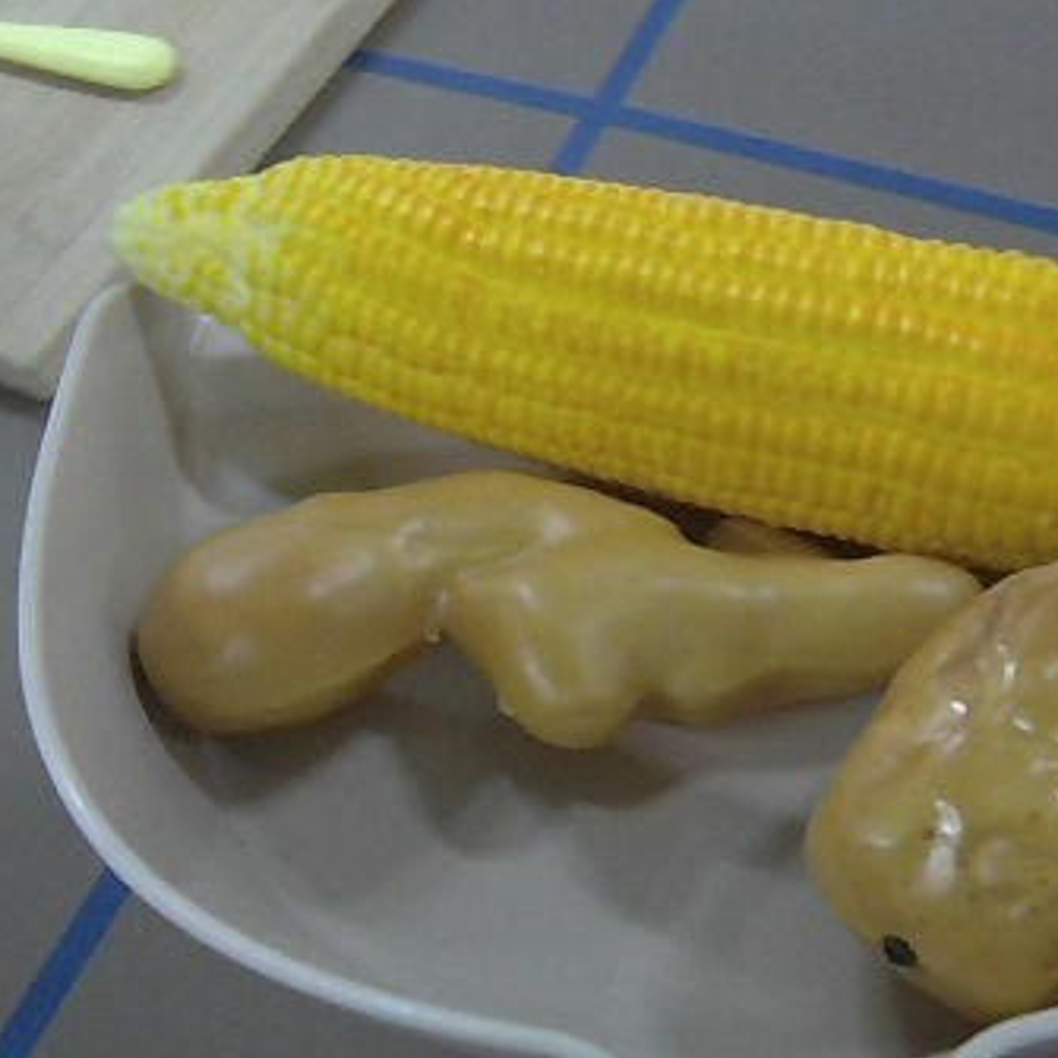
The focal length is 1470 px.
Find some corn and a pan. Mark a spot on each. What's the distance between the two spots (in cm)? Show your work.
Corn: pixel (838, 380), depth ≈ 22.0 cm
Pan: pixel (601, 917), depth ≈ 21.3 cm
Difference in the image plane ≈ 8.7 cm
Depth difference = 22.0 − 21.3 = 0.7 cm
Total distance = √(difference in the image plane² + depth difference²) = √(8.7² + 0.7²) = 8.7 cm
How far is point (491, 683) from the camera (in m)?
0.219
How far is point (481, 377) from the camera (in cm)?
22.8
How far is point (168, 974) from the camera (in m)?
0.373
